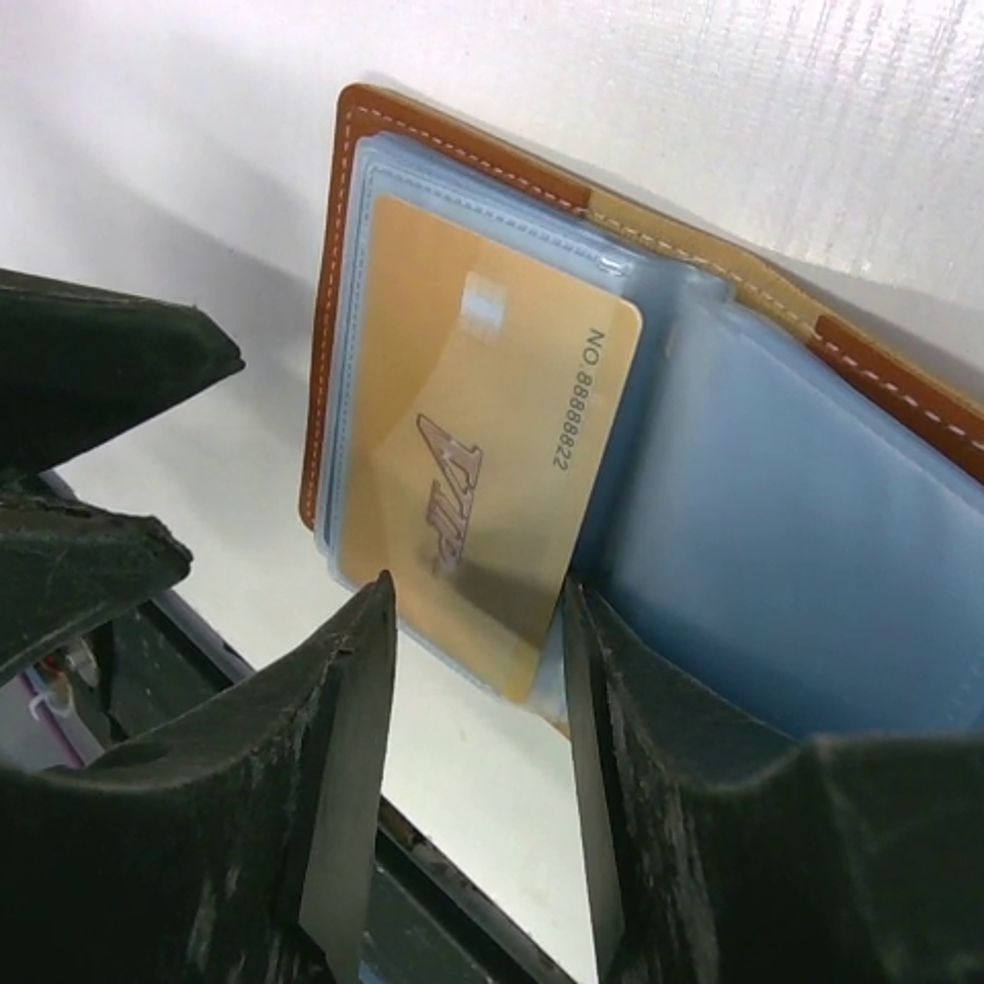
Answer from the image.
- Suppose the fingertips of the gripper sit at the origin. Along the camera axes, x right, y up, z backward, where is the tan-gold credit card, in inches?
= (0.1, 1.7, 0.7)
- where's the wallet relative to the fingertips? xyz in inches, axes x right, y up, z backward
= (1.9, 0.5, 2.0)
